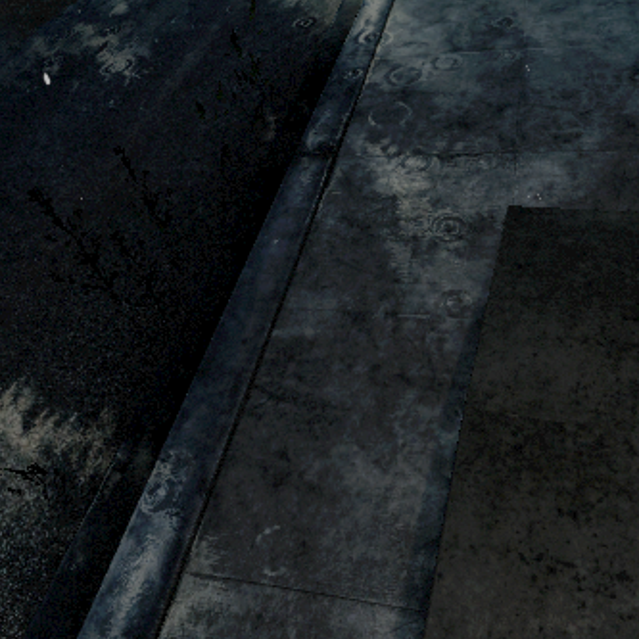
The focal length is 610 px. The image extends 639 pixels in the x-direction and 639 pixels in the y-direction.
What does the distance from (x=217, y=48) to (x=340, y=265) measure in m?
3.98

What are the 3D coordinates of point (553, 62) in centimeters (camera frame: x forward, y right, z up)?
(441, 183, 201)

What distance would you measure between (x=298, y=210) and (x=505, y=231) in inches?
53.4

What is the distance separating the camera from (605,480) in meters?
2.31

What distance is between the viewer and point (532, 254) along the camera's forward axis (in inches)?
128

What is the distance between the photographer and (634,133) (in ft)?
12.2

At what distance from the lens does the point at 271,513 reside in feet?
9.33

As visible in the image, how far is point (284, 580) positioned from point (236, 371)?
1.06m

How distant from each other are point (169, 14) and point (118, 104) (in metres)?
2.00

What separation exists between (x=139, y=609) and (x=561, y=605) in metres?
1.64

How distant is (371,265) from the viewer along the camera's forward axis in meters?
3.58

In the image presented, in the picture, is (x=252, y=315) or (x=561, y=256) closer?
(x=561, y=256)

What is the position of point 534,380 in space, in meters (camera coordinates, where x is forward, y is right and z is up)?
(2.66, 0.94, -0.26)

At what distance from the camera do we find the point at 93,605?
2791mm

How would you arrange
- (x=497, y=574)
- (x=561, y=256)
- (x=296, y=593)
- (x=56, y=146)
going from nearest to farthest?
(x=497, y=574) → (x=296, y=593) → (x=561, y=256) → (x=56, y=146)

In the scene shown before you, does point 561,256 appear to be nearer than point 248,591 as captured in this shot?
No

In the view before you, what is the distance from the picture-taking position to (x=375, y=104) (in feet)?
15.1

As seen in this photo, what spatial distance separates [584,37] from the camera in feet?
14.8

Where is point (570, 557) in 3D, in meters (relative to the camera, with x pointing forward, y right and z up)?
(2.20, 0.89, -0.81)

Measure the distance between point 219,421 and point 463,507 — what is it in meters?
1.30

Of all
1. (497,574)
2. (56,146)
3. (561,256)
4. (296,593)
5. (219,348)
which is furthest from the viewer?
(56,146)

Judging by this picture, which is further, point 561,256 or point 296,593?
point 561,256

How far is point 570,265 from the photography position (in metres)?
3.12
